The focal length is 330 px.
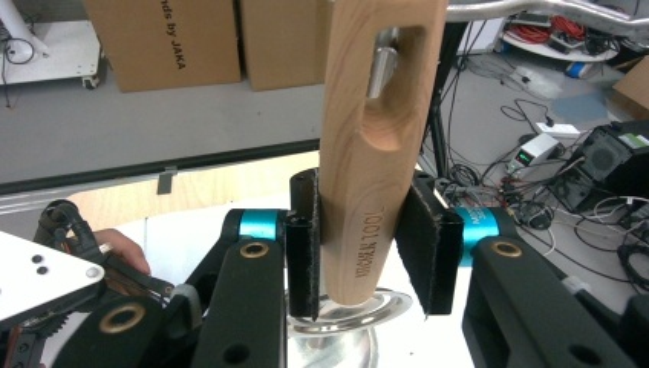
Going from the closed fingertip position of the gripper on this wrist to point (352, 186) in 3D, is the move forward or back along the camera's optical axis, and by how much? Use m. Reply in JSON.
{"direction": "back", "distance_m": 0.026}

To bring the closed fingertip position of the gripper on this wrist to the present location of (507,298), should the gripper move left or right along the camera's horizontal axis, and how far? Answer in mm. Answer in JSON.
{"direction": "right", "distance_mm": 24}

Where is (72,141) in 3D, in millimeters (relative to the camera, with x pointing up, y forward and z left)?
(195, 1497, 1139)

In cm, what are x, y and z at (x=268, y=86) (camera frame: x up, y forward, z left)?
(54.7, 185.5, 30.5)

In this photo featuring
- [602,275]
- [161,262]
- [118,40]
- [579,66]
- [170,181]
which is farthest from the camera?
[579,66]

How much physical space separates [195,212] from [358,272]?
43.1 centimetres

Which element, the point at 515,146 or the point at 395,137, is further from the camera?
the point at 515,146

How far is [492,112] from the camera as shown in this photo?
1.864 metres

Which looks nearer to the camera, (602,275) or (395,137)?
(395,137)

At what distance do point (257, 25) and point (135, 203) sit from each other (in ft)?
4.355

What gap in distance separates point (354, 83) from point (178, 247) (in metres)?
0.447

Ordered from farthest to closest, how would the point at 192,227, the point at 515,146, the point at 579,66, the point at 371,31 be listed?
the point at 579,66
the point at 515,146
the point at 192,227
the point at 371,31

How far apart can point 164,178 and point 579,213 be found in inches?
62.75

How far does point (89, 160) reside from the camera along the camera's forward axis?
1432mm

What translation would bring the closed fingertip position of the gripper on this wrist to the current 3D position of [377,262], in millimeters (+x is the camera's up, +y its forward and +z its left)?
(-18, 0, -9)

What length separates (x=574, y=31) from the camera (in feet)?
6.859

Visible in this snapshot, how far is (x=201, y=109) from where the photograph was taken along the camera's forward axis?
5.610ft

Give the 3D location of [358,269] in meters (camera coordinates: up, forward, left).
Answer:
(-0.028, 0.112, -0.012)

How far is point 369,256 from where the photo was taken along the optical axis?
107 millimetres

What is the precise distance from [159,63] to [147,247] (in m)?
1.531

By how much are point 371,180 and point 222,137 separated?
1.595 m

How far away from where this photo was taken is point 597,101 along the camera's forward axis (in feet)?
6.621

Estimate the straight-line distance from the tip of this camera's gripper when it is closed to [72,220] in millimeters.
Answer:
222

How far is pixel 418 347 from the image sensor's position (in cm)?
38.9

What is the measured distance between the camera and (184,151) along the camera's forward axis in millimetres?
1507

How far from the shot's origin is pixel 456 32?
42.32 inches

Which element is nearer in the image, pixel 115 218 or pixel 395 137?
pixel 395 137
